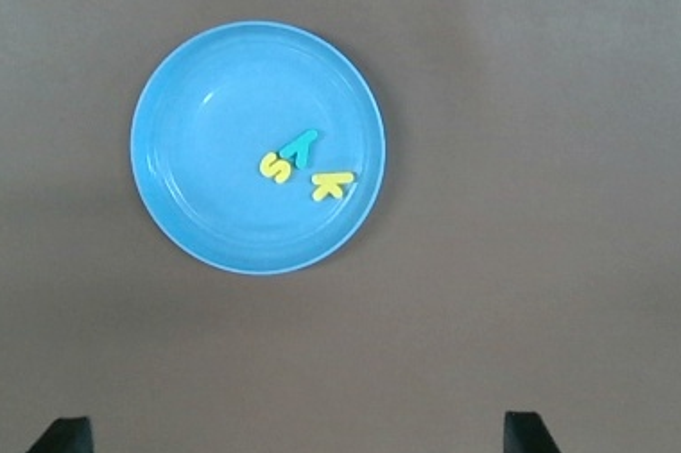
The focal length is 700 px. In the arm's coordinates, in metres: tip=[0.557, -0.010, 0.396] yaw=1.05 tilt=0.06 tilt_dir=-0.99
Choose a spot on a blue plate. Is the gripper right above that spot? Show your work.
Blue plate: at (206, 131)
Where the gripper would land: (347, 173)
Gap right in the picture ~ -0.111 m
Gap up in the picture ~ 0.035 m
Picture right, in the arm's axes = (cos(yaw), sin(yaw)) = (cos(1.05), sin(1.05)) = (0.498, 0.867)
Picture up, in the arm's axes = (-sin(yaw), cos(yaw)) = (-0.867, 0.498)
Move = gap right * picture right + gap up * picture up = -0.111 * (0.498, 0.867) + 0.035 * (-0.867, 0.498) = (-0.086, -0.079) m
Target = tip + move = (0.557, -0.010) + (-0.086, -0.079) = (0.471, -0.089) m
Distance to move = sqrt((-0.086)**2 + (-0.079)**2) = 0.117 m
Lined up (within 0.02 m)? 0.117 >= 0.02, so no
